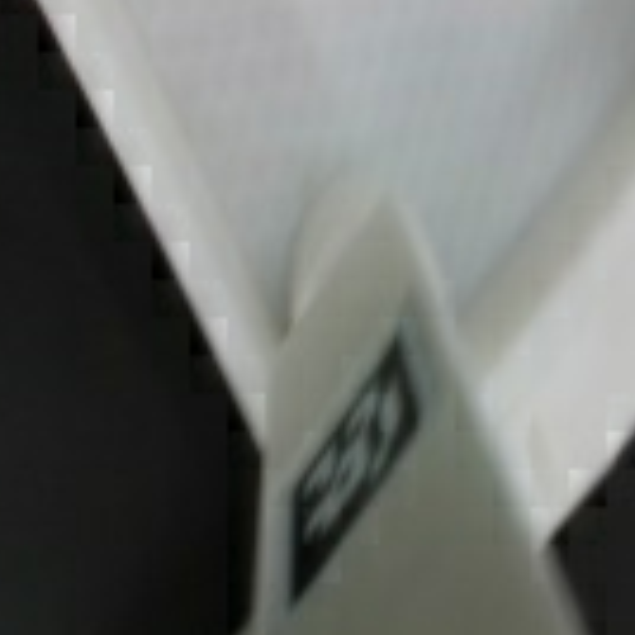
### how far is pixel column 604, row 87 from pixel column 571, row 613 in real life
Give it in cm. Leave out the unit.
8.3

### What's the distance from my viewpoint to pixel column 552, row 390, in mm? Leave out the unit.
163

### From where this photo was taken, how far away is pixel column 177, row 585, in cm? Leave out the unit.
19.5

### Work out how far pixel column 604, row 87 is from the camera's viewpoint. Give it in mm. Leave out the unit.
179

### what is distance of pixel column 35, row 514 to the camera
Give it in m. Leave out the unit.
0.189

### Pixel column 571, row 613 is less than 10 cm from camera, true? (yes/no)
No

